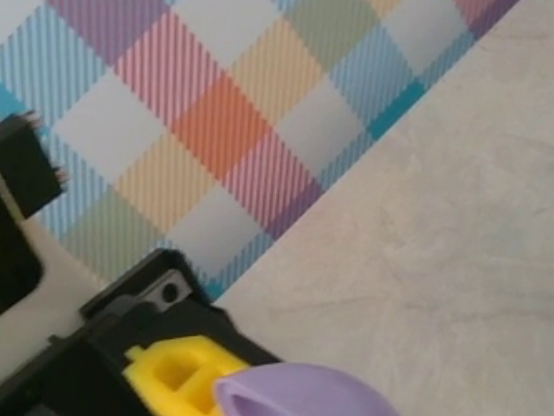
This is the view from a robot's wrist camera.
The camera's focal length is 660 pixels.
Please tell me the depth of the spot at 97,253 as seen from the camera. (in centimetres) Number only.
72.5
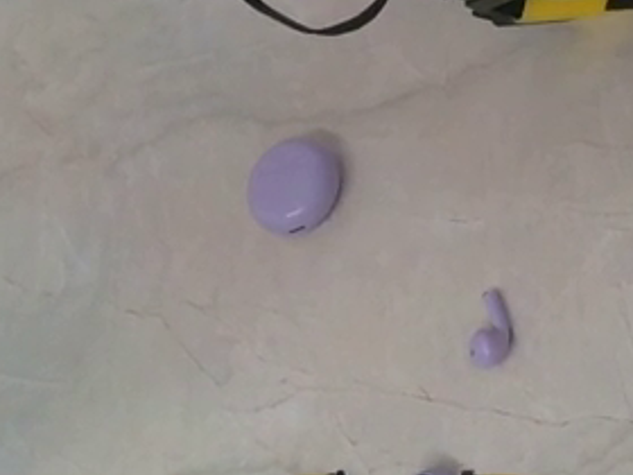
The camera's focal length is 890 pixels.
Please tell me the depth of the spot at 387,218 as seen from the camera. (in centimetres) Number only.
42.0
